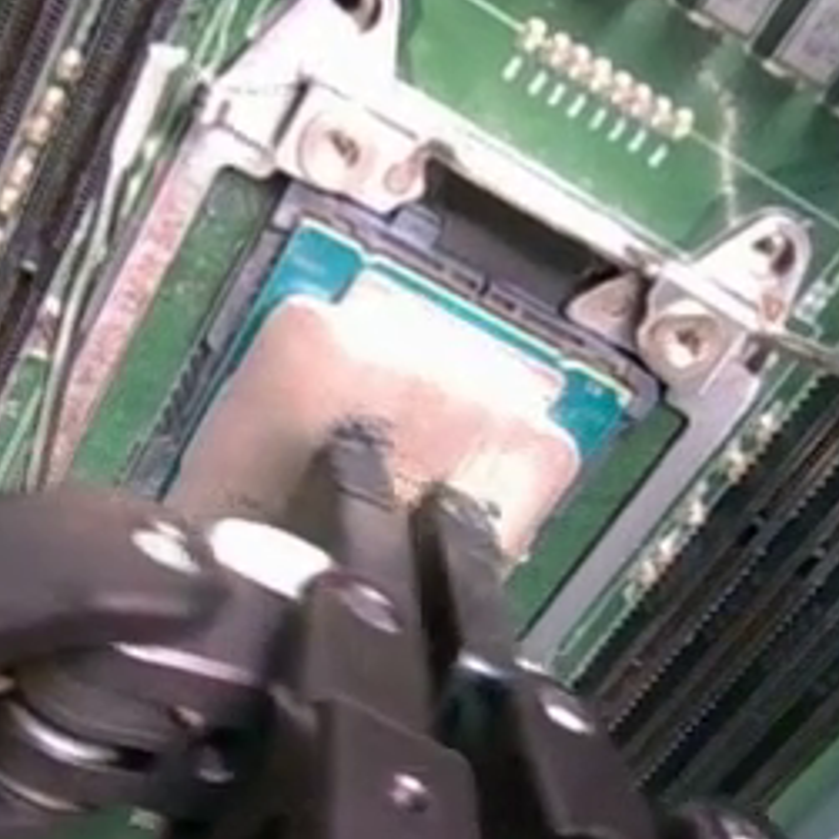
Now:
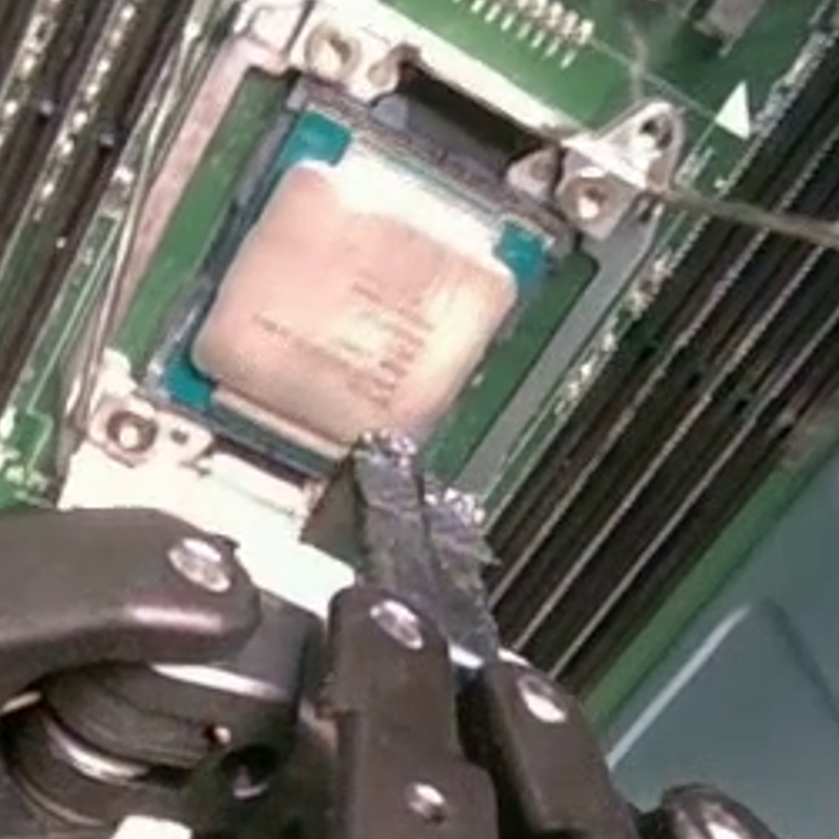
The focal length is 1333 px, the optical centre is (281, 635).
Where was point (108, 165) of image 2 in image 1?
[33, 296]
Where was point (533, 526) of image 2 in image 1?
hidden
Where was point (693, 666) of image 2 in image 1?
out of view
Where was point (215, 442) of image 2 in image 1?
hidden
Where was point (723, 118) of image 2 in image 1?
out of view
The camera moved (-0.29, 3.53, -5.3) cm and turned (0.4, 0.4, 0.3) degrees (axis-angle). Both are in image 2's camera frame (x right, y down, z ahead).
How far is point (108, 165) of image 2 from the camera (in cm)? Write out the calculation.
Same point in image 1: (33, 296)
Lens distortion: small
Corrected for the turn = (33, 296) rotated by (-0.4, -0.4, -0.3) degrees = (22, 307)
Shift in y = 307 - 165 = 142 px
Pixels from centre = 307 - 635 = -328 px
Depth = (focal length * move down - pixels from centre * move ahead) / shift = (1333 * 3.53 - (-328) * (-5.3)) / 142 = (4705.49 - 1738.4) / 142 = 2967.09 / 142 = 20.9 cm
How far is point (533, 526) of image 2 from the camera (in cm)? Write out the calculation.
Same point in image 1: hidden, so can't triangulate
Depth ~ 24.4 cm
